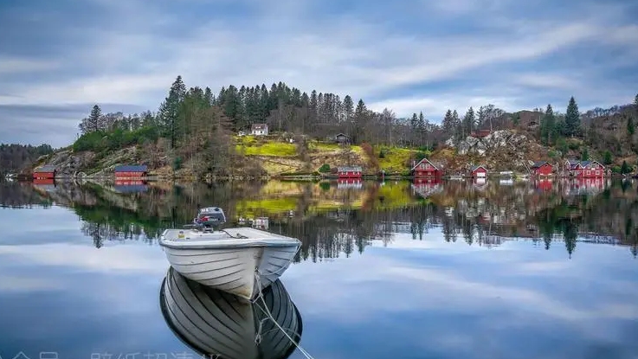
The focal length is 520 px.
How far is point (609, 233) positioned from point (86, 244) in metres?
32.6

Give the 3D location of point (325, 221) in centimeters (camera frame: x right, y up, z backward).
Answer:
(53, -323, -3926)

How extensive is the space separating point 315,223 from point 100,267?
17.2 meters

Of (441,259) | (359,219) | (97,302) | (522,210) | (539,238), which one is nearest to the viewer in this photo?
(97,302)

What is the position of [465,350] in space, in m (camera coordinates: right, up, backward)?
(3.77, -4.42, -13.20)

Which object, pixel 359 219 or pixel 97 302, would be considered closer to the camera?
pixel 97 302

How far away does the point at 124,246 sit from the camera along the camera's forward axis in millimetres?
29485

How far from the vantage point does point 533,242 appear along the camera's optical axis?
30.3 metres

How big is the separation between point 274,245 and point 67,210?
140 ft

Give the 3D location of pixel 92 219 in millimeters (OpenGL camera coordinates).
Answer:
(-18687, -3295, -43185)

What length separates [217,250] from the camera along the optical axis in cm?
1610

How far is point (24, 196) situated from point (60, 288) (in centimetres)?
6282

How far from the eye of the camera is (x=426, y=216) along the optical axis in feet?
145

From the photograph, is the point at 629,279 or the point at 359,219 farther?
the point at 359,219

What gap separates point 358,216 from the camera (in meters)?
43.4

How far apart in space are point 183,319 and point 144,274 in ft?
24.2

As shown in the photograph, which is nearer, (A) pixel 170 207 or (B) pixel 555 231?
(B) pixel 555 231

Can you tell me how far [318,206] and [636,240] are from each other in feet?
96.1

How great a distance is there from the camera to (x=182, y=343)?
1401cm

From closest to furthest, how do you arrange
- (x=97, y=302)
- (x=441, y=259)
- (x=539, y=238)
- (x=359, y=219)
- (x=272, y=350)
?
(x=272, y=350) → (x=97, y=302) → (x=441, y=259) → (x=539, y=238) → (x=359, y=219)

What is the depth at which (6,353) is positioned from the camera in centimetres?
1349

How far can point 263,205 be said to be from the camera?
2092 inches

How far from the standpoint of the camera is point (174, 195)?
232ft
